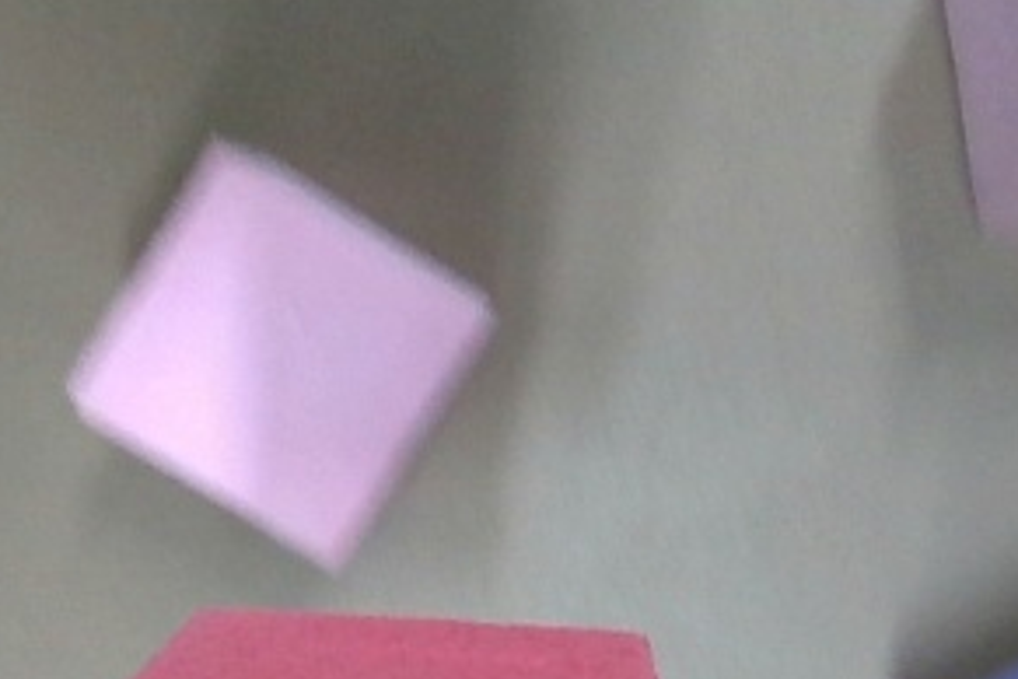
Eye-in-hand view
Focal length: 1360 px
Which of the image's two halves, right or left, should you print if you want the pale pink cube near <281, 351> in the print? left
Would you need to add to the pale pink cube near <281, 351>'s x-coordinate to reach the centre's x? yes
